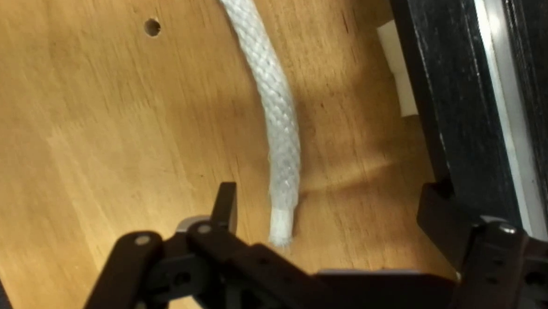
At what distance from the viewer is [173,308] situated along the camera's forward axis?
0.228m

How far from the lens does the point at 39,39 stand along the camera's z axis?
0.652 ft

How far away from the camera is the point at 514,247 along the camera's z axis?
0.104 m

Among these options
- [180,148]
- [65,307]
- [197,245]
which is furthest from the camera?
[65,307]

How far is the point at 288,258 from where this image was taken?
0.725 ft

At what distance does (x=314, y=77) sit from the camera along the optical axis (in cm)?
20.1

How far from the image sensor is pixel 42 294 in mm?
228

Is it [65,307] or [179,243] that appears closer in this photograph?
[179,243]

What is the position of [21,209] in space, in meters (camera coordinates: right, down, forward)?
(-0.163, 0.035, 0.217)

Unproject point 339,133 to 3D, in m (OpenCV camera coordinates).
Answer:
(0.039, -0.012, 0.207)

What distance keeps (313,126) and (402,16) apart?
0.083 m

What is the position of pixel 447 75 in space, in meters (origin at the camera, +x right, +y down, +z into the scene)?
(0.069, -0.031, 0.139)

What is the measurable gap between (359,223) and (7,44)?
238mm

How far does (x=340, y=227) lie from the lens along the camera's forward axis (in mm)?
217

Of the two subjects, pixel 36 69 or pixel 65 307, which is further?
pixel 65 307

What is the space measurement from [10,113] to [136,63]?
0.279ft

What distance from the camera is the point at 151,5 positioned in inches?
7.68

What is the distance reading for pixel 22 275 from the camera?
0.740 feet

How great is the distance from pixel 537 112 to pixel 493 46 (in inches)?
1.34

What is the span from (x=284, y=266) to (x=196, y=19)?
15.8 centimetres

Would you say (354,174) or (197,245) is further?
(354,174)

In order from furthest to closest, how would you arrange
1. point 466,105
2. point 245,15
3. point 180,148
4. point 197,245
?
point 180,148 → point 245,15 → point 466,105 → point 197,245

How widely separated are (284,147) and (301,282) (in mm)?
114
